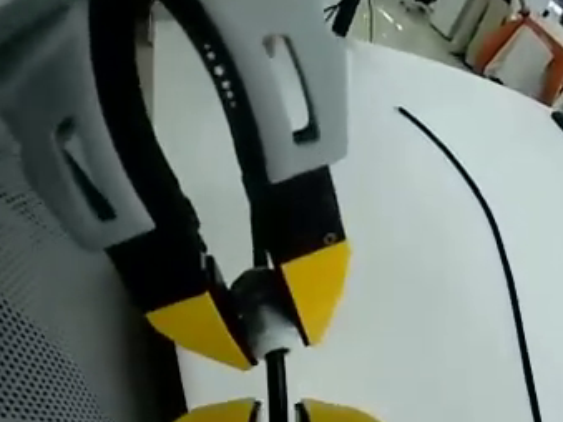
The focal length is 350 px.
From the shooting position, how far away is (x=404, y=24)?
132.59 inches

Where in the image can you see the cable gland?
(264, 314)

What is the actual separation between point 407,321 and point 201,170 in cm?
20.5

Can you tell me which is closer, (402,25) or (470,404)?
(470,404)

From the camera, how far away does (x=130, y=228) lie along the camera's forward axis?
8.0cm

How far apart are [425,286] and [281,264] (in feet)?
0.736

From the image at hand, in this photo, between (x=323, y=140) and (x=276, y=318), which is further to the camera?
(x=276, y=318)

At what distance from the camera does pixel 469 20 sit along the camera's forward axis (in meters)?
2.976

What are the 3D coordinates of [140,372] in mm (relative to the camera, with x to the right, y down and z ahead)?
(-88, 98, 187)

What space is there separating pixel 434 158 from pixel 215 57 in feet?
1.257

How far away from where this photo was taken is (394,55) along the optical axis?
562 mm

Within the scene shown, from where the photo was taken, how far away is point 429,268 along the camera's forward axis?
0.289 metres

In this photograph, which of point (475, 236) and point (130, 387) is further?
point (475, 236)

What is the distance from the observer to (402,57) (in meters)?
0.570

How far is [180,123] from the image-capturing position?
1.020 ft

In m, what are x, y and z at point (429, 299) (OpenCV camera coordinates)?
(0.124, 0.072, 0.269)

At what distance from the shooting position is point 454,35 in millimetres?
3362
